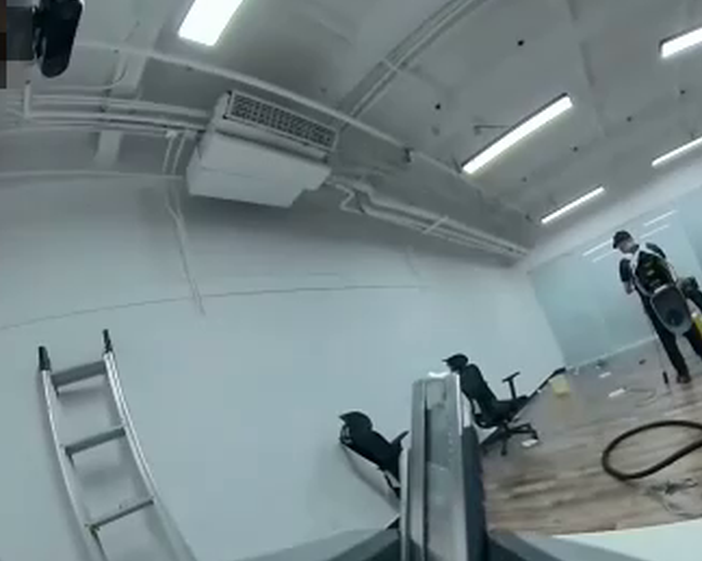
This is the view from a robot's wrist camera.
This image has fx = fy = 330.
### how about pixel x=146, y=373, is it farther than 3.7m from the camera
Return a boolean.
false

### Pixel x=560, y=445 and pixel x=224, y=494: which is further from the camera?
pixel x=560, y=445

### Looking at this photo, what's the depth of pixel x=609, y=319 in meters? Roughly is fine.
5.0m

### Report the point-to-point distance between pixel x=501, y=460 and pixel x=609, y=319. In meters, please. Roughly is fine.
4.3m

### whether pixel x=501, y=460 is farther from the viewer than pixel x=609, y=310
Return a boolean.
false

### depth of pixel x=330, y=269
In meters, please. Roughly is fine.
3.3m

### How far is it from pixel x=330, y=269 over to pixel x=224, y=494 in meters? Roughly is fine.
2.2m

